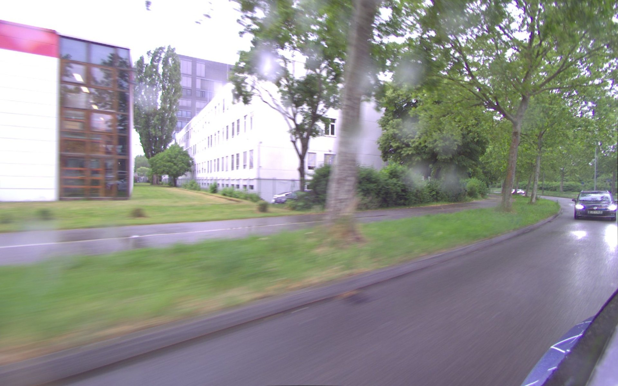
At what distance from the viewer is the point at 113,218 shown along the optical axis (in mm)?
11177

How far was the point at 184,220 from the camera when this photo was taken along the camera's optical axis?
37.3ft

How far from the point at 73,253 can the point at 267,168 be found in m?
26.9

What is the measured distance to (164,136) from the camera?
68.6 m

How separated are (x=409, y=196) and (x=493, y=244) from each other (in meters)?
14.1

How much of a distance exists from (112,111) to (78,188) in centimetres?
516

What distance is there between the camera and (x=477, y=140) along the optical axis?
34176mm

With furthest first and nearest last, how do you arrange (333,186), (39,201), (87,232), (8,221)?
(39,201) → (8,221) → (87,232) → (333,186)

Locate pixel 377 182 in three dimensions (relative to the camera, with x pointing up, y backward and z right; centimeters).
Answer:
(41, -2041, 462)

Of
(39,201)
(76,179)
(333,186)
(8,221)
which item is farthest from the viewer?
(76,179)

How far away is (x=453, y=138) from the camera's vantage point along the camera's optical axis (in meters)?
29.1

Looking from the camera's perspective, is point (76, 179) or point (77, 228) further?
point (76, 179)

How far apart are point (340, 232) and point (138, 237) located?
5.20 metres

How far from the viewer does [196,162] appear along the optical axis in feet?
204

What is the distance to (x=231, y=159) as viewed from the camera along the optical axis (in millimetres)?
40394

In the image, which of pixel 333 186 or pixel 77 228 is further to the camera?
pixel 77 228

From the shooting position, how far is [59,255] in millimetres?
5747

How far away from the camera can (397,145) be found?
3114 centimetres

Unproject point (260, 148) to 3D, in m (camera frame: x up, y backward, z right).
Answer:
(3.97, -32.07, -4.46)

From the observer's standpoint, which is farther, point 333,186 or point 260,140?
point 260,140

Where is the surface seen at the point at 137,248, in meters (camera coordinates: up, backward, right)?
(-1.21, -6.84, -3.58)

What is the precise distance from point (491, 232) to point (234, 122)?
33.4m

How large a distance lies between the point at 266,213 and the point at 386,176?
1033cm
